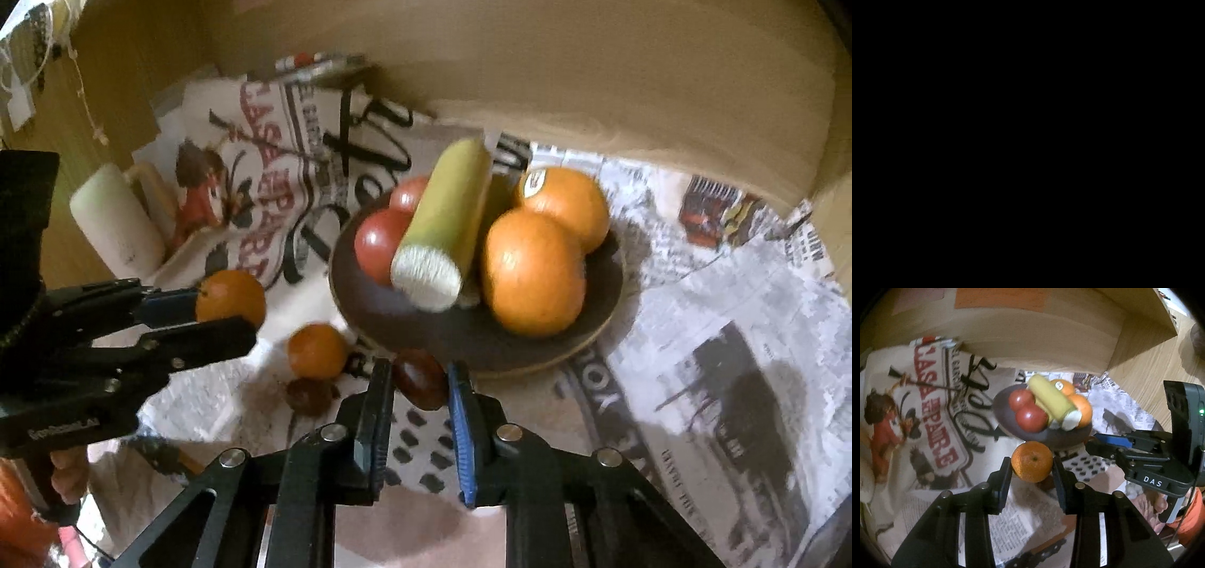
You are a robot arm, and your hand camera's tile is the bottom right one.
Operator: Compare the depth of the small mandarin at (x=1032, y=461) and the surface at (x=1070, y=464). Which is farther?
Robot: The surface at (x=1070, y=464)
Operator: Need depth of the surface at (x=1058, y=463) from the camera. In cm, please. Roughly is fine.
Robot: ~10 centimetres
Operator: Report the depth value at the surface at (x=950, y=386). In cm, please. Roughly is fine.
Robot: ~19 centimetres
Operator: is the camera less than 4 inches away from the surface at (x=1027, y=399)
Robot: No
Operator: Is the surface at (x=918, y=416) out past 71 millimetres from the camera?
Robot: Yes
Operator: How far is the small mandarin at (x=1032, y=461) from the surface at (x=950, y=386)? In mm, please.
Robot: ~187 millimetres
